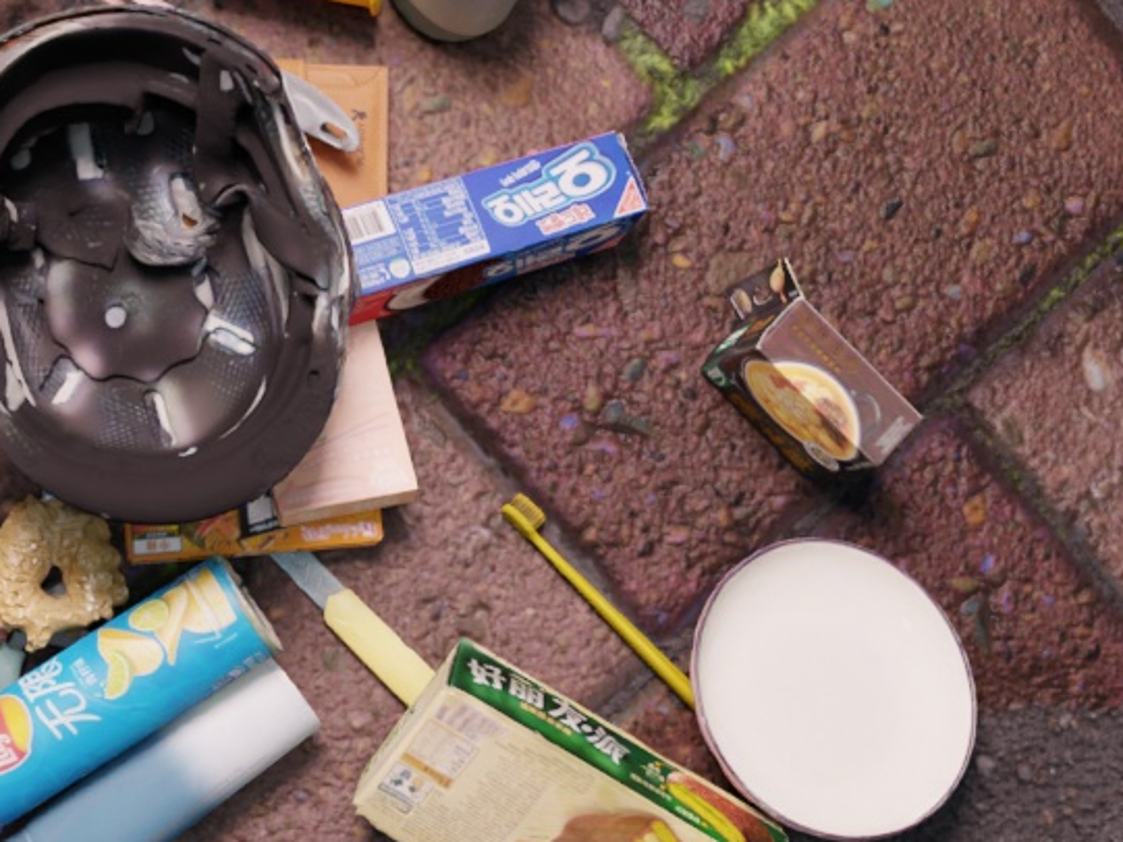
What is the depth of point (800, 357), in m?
1.123
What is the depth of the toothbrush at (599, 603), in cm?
118.7
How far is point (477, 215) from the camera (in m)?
1.101
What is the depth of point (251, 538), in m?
1.132
